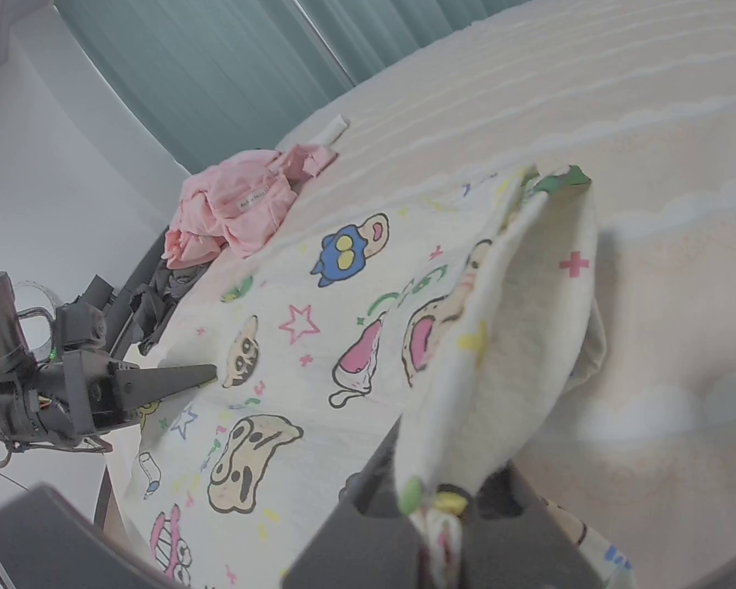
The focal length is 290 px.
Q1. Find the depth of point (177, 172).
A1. Looks like 208.1 cm.

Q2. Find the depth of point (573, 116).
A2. Looks like 13.6 cm.

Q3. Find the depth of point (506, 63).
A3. Looks like 26.2 cm.

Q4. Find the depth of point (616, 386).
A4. Looks like 6.3 cm.

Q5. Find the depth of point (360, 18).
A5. Looks like 98.8 cm.

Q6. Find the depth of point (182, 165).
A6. Looks like 209.4 cm.

